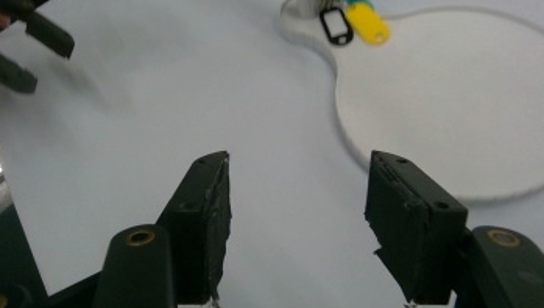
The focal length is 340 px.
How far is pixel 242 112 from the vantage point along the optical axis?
0.951 ft

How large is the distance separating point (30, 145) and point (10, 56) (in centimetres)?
15.0

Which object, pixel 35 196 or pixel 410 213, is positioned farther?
pixel 35 196

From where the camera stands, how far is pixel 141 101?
0.321 meters

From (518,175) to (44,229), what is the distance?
0.352 meters

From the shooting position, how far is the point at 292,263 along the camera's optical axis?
224 millimetres

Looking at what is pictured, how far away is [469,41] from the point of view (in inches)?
10.33

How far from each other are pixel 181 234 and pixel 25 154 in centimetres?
33.2

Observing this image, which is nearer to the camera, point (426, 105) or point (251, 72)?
point (426, 105)

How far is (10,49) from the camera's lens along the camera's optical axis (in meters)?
0.406

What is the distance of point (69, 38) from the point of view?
293mm

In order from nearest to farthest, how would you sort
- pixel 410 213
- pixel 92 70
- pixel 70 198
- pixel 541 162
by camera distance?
pixel 410 213
pixel 541 162
pixel 70 198
pixel 92 70

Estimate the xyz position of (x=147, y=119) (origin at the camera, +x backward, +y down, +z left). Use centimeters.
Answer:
(-31.0, -3.2, 11.4)

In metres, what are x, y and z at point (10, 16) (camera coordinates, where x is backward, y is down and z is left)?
(-0.283, -0.116, 0.220)

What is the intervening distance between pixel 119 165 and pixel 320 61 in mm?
197

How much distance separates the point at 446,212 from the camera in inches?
2.72

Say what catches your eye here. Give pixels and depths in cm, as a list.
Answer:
- black-framed tag (335, 25): 29.6 cm
- yellow tag (368, 24): 28.9 cm

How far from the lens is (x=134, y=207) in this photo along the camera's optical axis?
270mm
